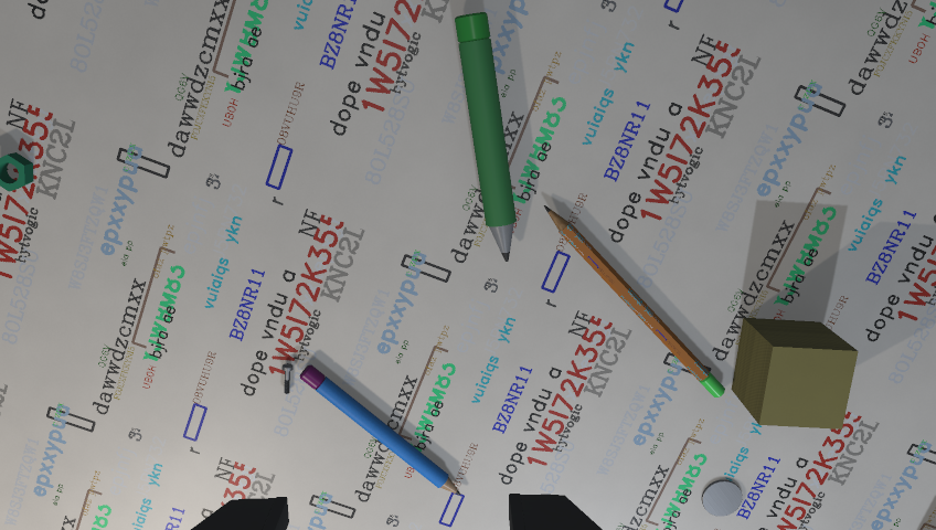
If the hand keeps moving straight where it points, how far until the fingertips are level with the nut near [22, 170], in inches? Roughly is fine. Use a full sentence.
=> The approach depth from the fingertips to the nut near [22, 170] is about 11 inches.
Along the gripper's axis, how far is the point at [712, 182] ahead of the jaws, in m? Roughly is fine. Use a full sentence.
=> Along the tool axis, the point at [712, 182] sits beyond the tool tip by 0.29 metres.
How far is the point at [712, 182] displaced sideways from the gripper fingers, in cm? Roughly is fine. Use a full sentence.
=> Laterally, the point at [712, 182] lies away from the gripper tips by 14 centimetres to the right.
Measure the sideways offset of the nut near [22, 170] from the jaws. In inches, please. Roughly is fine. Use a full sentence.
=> Centering the tool tip on the nut near [22, 170] calls for a sideways translation of 8 inches to the left.
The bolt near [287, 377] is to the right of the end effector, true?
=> No
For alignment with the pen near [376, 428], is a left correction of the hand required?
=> Yes
